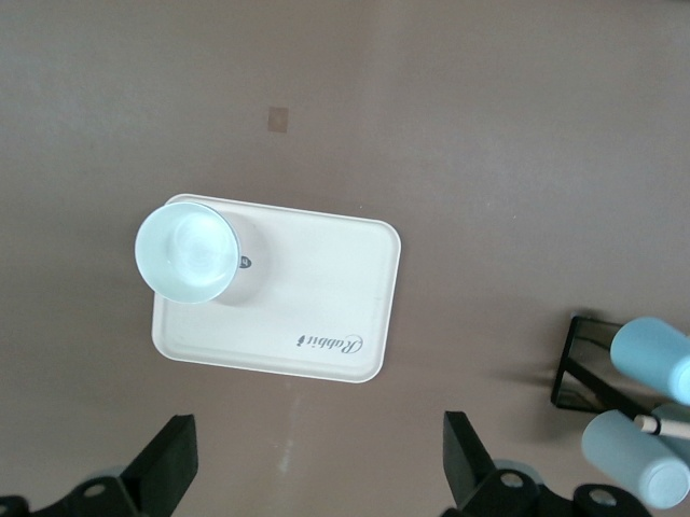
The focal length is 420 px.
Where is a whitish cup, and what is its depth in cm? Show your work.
Pixel: (187, 253)
Opposite edges: (135, 253), (238, 253)
Apparent size = 238 - 135 = 103 px
True size ≈ 11.7 cm
Depth = focal length · true size / apparent size = 420 · 11.7 / 103 = 47.7 cm
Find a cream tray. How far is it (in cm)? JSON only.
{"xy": [323, 306], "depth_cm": 55.1}
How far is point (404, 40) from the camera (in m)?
0.502
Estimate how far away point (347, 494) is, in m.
0.598
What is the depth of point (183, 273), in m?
0.524
